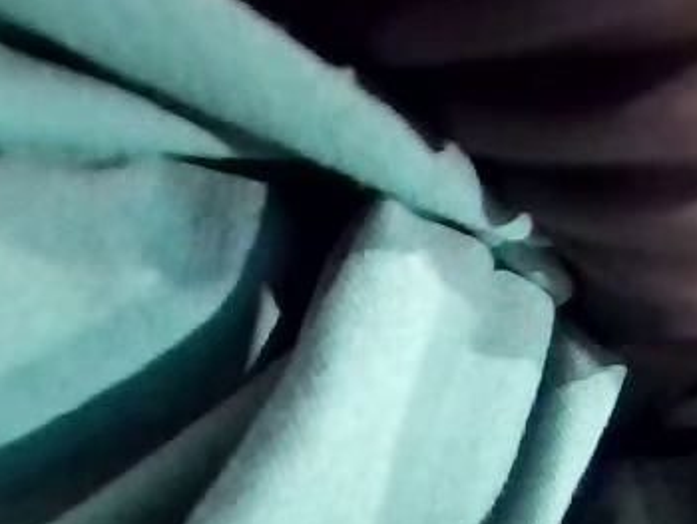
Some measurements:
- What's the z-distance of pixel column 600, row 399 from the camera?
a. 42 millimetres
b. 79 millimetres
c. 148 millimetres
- b
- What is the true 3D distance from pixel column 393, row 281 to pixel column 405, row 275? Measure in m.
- 0.002 metres.
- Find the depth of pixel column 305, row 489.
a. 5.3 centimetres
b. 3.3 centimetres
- a
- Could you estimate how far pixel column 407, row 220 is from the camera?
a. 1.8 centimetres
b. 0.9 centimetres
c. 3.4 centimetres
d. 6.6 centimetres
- d
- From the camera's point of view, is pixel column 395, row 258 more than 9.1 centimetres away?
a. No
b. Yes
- a
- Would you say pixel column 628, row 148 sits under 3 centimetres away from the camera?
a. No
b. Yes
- a
